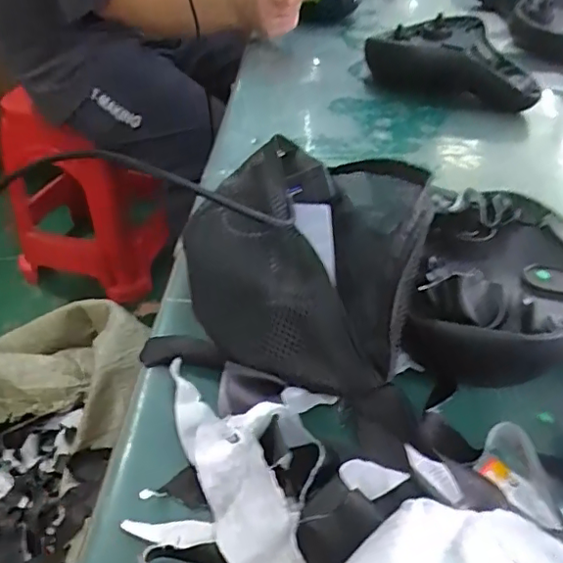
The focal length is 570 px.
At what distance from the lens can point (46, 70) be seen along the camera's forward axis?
47.55 inches

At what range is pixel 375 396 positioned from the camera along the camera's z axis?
14.43 inches

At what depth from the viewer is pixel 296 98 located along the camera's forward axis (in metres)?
0.863

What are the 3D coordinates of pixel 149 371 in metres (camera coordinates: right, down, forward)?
(-0.094, 0.064, 0.404)

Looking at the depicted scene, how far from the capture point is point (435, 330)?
374mm

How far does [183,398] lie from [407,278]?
0.168m

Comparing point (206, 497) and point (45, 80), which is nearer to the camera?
point (206, 497)

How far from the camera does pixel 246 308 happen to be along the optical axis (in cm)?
41.1

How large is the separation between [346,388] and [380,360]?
2.9cm

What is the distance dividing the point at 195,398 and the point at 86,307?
1.605 ft

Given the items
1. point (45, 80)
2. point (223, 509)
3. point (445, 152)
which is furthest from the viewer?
point (45, 80)

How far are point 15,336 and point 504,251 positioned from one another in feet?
2.424

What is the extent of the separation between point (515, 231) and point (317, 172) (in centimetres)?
17.3

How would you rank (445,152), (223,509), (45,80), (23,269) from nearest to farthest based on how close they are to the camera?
(223,509), (445,152), (45,80), (23,269)

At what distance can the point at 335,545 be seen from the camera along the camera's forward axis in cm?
29.6

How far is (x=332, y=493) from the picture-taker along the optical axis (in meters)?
0.310

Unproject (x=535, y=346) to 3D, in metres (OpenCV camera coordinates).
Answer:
(0.155, 0.040, 0.348)

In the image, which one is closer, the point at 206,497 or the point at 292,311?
the point at 206,497

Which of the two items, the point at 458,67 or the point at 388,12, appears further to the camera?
the point at 388,12

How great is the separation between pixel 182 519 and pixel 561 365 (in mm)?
264

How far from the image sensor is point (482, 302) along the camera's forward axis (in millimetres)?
377

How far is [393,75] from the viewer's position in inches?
32.69

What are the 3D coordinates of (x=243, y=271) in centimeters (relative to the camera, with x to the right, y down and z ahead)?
(-2.7, -0.7, 41.0)
